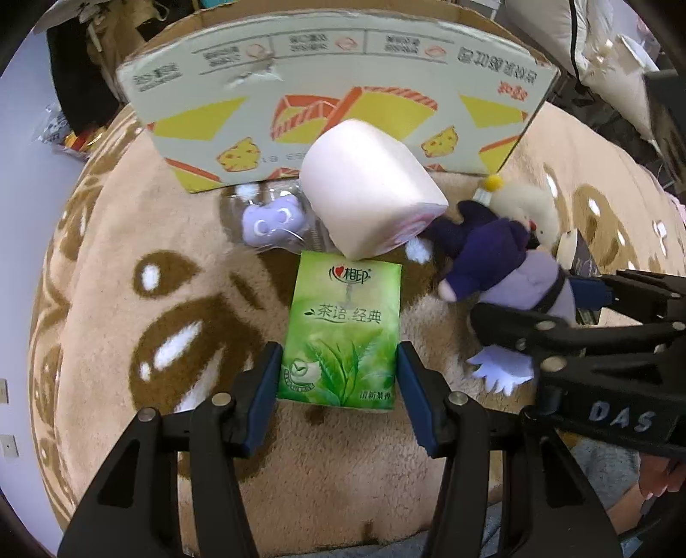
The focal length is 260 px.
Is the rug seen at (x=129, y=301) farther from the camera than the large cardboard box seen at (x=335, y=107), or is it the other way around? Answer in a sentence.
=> Given the rug seen at (x=129, y=301) and the large cardboard box seen at (x=335, y=107), the farther one from the lens is the rug.
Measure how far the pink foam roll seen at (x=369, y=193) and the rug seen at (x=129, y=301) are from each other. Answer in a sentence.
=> A straight line from the pink foam roll seen at (x=369, y=193) to the rug seen at (x=129, y=301) would be 172 mm long.
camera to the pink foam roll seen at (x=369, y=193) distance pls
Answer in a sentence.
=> The camera sees the pink foam roll seen at (x=369, y=193) at a depth of 92 mm.
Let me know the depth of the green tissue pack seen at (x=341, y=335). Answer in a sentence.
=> The picture puts the green tissue pack seen at (x=341, y=335) at a depth of 108 mm.
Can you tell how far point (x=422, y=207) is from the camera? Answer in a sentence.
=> The estimated depth of point (x=422, y=207) from the camera is 91 mm.
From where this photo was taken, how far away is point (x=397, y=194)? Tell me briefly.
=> Point (x=397, y=194) lies at roughly 90 mm from the camera.
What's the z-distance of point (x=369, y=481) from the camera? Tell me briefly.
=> The z-distance from the camera to point (x=369, y=481) is 120 mm.
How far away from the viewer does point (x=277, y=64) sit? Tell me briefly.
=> The depth of point (x=277, y=64) is 87 mm.
